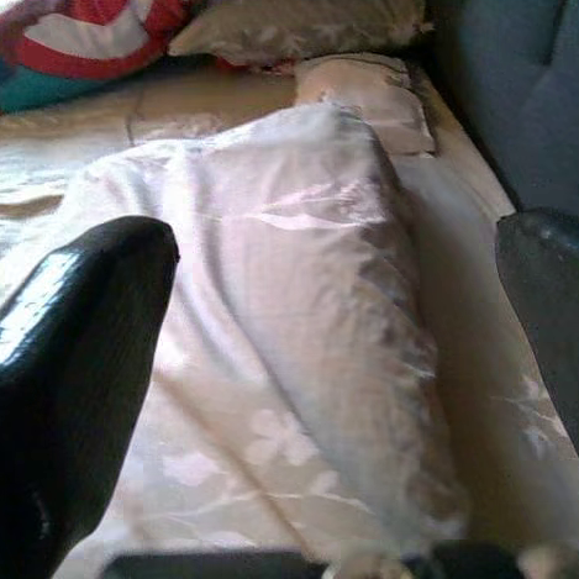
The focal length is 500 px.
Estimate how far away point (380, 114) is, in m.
0.712
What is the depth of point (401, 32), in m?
0.843
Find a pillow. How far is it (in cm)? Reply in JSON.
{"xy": [259, 26], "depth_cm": 80.9}
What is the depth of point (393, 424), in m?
0.288
